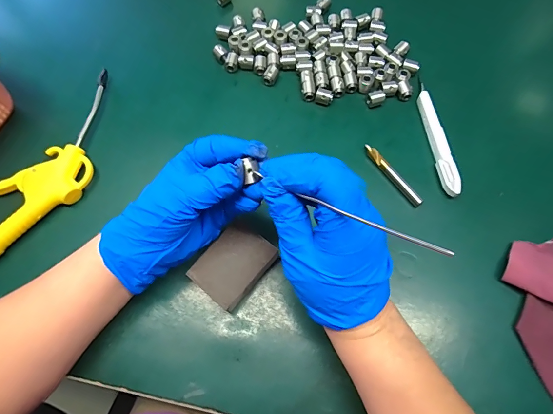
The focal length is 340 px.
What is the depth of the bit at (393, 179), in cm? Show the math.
Opposite edges: (364, 145), (419, 205)
Real size: about 8.4 cm
Apparent size = sqrt((419 - 364)^2 + (205 - 145)^2) = 81 px
Distance = focal length * real size / apparent size = 340 * 8.4 / 81 = 35.3 cm
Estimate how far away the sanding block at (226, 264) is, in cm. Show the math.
Opposite edges: (260, 235), (207, 295)
Real size: about 7.2 cm
Apparent size = sqrt((260 - 207)^2 + (295 - 235)^2) = 80 px
Distance = focal length * real size / apparent size = 340 * 7.2 / 80 = 30.6 cm
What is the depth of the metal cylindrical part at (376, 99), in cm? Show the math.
Opposite edges: (366, 99), (385, 99)
Real size: about 2.1 cm
Apparent size = 385 - 366 = 19 px
Distance = focal length * real size / apparent size = 340 * 2.1 / 19 = 37.6 cm
